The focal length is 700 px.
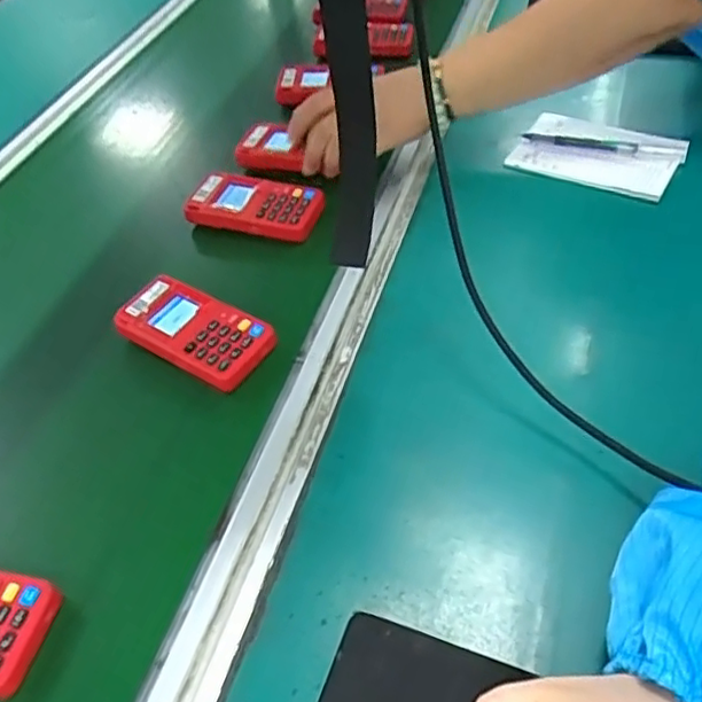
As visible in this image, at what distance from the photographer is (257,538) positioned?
42.6 cm

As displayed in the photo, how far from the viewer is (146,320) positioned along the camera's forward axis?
54.8 cm

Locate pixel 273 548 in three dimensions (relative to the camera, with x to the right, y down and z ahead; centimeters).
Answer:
(-4.7, 11.9, 42.1)

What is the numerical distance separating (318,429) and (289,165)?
0.32 meters

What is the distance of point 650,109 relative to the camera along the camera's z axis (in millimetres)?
700

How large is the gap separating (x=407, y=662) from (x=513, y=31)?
568 millimetres

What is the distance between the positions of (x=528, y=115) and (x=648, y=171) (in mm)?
132

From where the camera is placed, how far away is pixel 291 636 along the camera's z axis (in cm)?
38.6

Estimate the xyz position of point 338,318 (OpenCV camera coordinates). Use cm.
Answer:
(-1.0, -2.6, 55.2)

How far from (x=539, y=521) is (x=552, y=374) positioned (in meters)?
0.68

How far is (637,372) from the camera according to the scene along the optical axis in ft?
3.45

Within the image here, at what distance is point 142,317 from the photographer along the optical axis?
1.806 ft

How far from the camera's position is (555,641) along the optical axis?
368 millimetres

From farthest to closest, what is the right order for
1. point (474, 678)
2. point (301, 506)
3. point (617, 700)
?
1. point (301, 506)
2. point (474, 678)
3. point (617, 700)

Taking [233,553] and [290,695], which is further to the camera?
[233,553]

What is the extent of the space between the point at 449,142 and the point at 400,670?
0.49m

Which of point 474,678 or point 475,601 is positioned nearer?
point 474,678

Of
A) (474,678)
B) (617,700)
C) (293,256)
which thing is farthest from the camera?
(293,256)

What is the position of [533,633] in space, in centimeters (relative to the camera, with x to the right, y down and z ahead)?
(9.8, 15.1, 37.2)

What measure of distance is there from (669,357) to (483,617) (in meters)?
0.76

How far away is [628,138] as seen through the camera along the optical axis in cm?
65.6

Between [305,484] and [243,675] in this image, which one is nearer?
[243,675]

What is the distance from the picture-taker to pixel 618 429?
1.15 m
